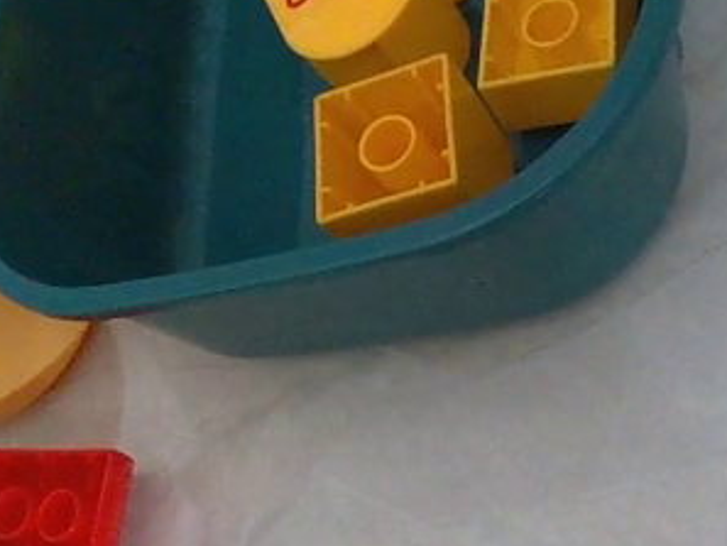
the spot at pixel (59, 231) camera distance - 24 centimeters
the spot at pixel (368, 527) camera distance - 22 centimeters
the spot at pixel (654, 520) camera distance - 19 centimeters
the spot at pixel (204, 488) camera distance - 25 centimeters
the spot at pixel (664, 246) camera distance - 21 centimeters
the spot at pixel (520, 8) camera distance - 23 centimeters
